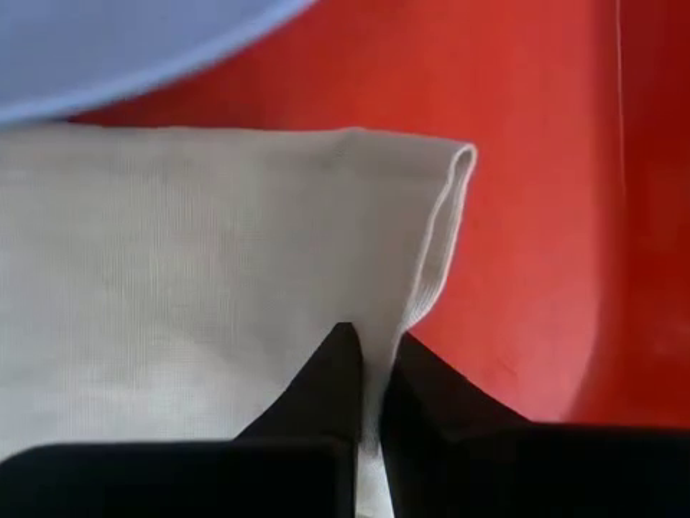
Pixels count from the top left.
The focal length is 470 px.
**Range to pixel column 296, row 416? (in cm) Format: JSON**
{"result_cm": 6.3}

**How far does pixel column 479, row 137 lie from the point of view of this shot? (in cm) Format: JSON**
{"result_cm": 14.4}

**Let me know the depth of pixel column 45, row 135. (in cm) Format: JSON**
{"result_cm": 11.1}

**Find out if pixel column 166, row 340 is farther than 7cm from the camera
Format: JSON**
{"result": true}

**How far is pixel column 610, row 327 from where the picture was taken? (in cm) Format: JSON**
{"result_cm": 16.2}

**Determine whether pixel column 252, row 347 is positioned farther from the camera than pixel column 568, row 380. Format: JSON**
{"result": false}

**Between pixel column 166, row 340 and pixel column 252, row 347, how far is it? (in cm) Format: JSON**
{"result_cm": 2.3}

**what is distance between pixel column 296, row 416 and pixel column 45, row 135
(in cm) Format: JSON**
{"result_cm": 9.8}

